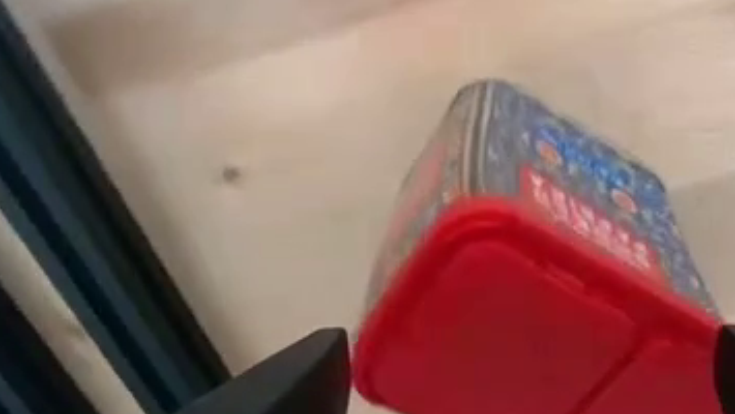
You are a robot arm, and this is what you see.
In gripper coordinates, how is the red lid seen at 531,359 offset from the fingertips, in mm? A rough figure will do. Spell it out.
Right by two millimetres; down by four millimetres; forward by six millimetres.
